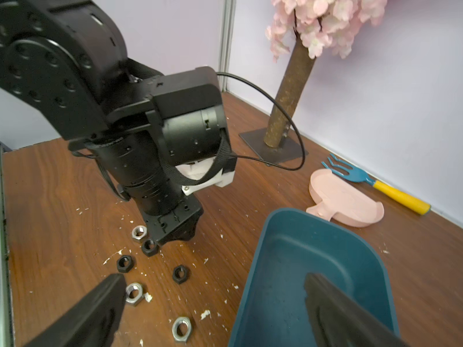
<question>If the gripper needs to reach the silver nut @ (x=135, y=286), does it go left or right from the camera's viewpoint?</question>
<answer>left</answer>
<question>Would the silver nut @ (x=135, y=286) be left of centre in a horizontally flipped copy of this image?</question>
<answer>no</answer>
